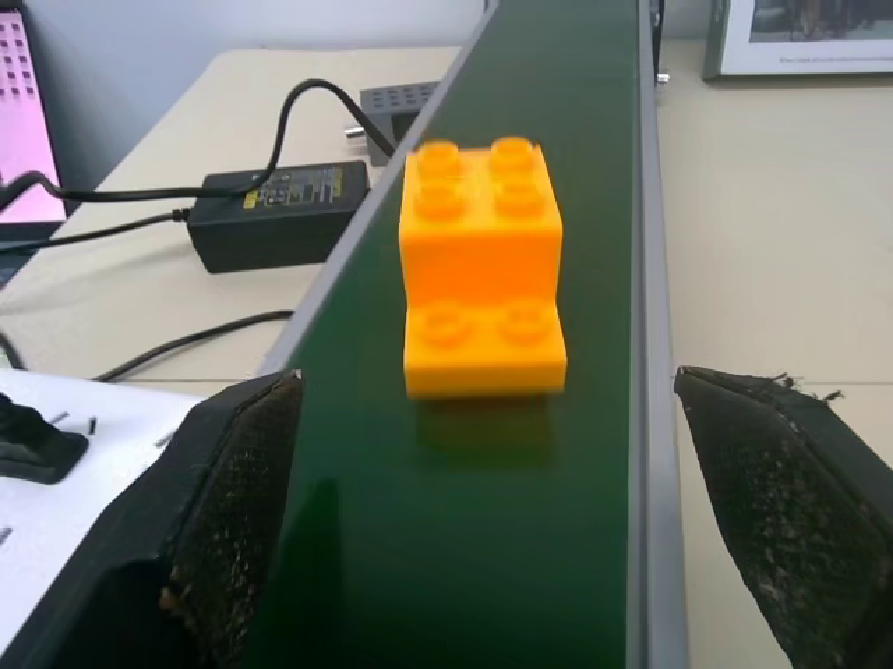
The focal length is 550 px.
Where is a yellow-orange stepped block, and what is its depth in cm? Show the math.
Pixel: (483, 278)
Edge pixels: (401, 270), (560, 265)
Size in the image = √((560 − 401)² + (270 − 265)²) = 159 px
True size ≈ 3.4 cm
Distance from the camera = focal length × true size ÷ size in the image = 550 × 3.4 ÷ 159 = 11.8 cm
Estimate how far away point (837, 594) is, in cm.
6.2
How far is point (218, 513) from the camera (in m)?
0.064
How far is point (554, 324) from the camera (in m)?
0.119
